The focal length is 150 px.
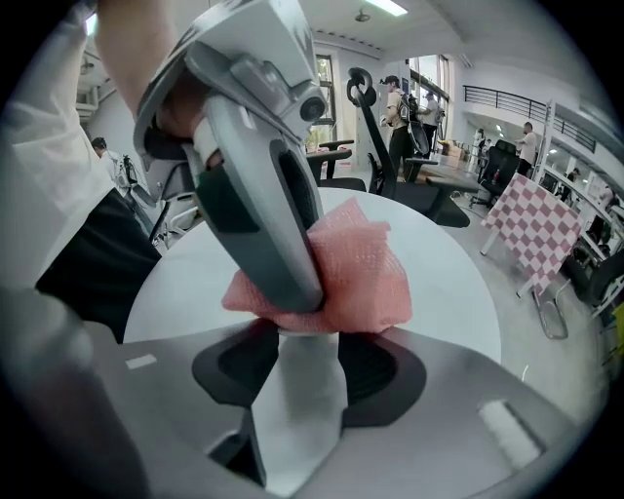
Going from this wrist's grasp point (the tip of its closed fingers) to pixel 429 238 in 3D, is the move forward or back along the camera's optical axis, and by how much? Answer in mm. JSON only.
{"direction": "forward", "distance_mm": 75}

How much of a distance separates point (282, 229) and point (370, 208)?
0.775 feet

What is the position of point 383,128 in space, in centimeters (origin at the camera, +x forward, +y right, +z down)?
(247.9, 158.7, -258.2)

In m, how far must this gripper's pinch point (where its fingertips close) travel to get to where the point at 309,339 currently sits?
0.027

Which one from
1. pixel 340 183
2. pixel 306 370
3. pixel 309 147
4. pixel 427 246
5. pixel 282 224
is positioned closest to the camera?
pixel 282 224

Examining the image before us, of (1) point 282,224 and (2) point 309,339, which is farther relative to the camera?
(2) point 309,339

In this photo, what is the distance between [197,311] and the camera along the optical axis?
0.142 metres

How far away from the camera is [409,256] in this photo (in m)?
0.166

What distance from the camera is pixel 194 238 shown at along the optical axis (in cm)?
25.1

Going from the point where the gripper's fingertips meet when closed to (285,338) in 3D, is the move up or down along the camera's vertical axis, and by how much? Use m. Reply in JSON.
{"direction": "down", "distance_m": 0.027}

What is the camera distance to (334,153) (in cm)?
45.9

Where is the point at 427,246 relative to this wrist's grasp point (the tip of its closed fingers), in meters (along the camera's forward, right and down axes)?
(0.067, 0.170, -0.055)

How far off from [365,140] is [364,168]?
0.594 metres

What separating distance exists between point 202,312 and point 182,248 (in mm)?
169

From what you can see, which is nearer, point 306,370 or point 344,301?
point 344,301

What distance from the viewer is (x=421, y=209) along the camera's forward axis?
2.009 ft

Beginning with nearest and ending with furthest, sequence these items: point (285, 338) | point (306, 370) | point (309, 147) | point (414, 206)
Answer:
point (306, 370)
point (285, 338)
point (414, 206)
point (309, 147)

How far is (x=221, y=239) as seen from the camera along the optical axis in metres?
0.063

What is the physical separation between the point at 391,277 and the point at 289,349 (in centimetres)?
10.0

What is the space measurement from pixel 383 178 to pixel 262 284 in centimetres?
87.5

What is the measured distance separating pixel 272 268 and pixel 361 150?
3.507 m

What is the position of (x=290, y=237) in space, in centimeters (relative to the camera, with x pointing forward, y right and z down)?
(6.8, -0.9, -0.5)

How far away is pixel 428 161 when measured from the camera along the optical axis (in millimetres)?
804

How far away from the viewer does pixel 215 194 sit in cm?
5.8

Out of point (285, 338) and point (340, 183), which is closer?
point (285, 338)

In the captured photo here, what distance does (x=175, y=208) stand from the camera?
595 millimetres

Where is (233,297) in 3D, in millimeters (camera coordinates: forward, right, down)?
(91, -53, 35)
